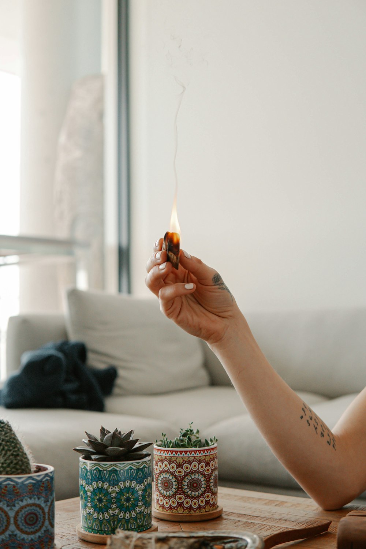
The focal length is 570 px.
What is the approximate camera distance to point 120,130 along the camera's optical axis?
3270mm

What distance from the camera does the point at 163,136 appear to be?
287 centimetres

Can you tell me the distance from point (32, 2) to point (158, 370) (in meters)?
2.04

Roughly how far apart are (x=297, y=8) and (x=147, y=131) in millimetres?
1034

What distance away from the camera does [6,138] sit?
2764mm

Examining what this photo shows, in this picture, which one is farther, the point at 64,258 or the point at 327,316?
the point at 64,258

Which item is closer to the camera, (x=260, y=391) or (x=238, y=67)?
(x=260, y=391)

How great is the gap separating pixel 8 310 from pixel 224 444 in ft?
4.99

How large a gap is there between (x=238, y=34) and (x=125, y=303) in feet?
3.97

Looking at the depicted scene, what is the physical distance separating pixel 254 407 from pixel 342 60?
196 centimetres

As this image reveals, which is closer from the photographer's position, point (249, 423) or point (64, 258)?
point (249, 423)

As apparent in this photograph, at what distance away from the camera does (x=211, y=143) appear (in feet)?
8.13

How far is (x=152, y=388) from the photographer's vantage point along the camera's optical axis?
2.10m

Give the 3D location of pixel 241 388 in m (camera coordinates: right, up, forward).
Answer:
(0.08, -0.16, 0.78)

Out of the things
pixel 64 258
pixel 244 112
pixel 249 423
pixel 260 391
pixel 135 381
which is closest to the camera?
pixel 260 391

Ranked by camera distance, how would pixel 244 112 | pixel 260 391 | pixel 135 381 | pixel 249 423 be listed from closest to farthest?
pixel 260 391, pixel 249 423, pixel 135 381, pixel 244 112

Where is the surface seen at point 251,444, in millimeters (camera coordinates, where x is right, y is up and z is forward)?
(178, -443, 1478)

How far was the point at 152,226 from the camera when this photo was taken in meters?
3.04

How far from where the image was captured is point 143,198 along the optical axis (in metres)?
3.13

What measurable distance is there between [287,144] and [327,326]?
0.82 metres

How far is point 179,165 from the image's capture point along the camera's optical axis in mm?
2611

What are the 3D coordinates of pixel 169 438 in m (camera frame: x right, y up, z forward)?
(-0.04, -0.46, 1.59)

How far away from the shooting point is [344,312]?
2.18 m
